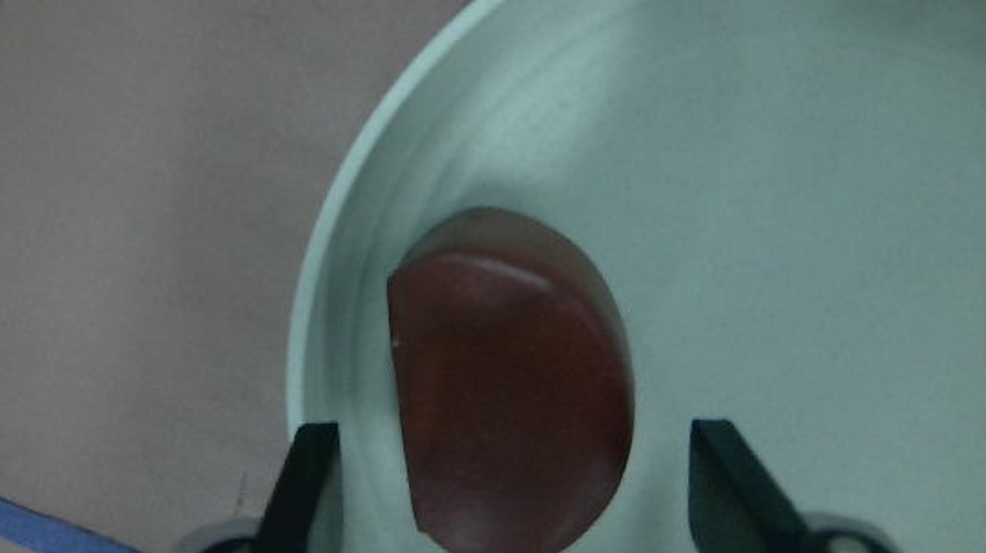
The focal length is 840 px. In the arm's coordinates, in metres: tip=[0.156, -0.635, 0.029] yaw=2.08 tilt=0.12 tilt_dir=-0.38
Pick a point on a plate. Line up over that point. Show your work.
Plate: at (753, 84)
Going straight down, the gripper lands at: (512, 462)
Error right in the picture ≈ 0.046 m
Error up in the picture ≈ 0.070 m
Picture right, in the arm's axes = (cos(yaw), sin(yaw)) = (cos(2.08), sin(2.08)) = (-0.487, 0.873)
Picture up, in the arm's axes = (-sin(yaw), cos(yaw)) = (-0.873, -0.487)
Move = error right * picture right + error up * picture up = 0.046 * (-0.487, 0.873) + 0.070 * (-0.873, -0.487) = (-0.084, 0.006) m
Target = tip + move = (0.156, -0.635) + (-0.084, 0.006) = (0.072, -0.629) m
Length of the move = sqrt((-0.084)^2 + 0.006^2) = 0.084 m
Already lined up (within 0.02 m)? 0.084 >= 0.02, so no
